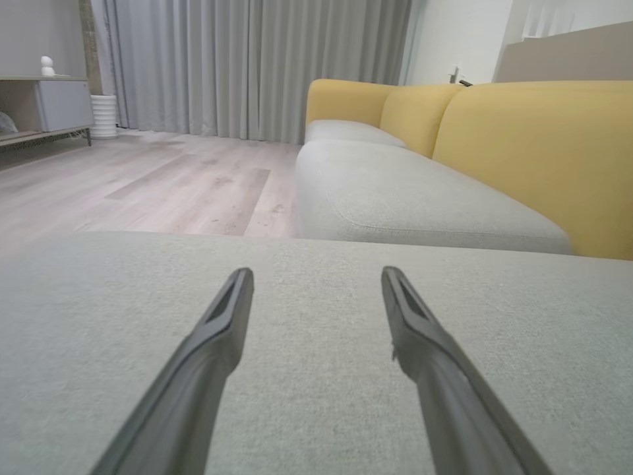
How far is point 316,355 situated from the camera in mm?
230

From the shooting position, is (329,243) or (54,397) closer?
(54,397)

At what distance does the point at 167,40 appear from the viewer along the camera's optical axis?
3.161 metres

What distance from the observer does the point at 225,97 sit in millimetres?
3388

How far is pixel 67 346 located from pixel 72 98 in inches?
107.42

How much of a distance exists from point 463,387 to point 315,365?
17.5cm

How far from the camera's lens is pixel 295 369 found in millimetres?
218

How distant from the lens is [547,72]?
1315 millimetres

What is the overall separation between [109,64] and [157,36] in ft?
1.870

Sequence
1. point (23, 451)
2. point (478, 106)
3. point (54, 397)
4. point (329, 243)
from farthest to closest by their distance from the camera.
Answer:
point (478, 106), point (329, 243), point (54, 397), point (23, 451)

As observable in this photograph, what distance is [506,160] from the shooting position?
3.404ft

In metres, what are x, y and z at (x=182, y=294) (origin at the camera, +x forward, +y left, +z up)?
(0.287, 0.120, -0.051)

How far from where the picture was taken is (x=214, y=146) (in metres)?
3.006

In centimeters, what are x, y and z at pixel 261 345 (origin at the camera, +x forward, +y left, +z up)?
(23.6, 4.1, -8.0)

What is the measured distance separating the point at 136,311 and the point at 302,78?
11.525 feet

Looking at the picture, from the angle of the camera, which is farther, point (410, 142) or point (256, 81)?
point (256, 81)

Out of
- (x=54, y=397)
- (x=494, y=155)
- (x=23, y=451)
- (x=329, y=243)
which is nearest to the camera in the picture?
(x=23, y=451)

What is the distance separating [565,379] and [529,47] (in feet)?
5.666

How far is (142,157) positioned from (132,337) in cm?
247.1

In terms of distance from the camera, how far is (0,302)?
26.8cm

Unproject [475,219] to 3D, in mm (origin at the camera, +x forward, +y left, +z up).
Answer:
(673, -331, 38)

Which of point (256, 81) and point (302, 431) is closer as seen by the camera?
point (302, 431)

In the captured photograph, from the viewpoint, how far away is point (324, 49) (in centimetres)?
324.8
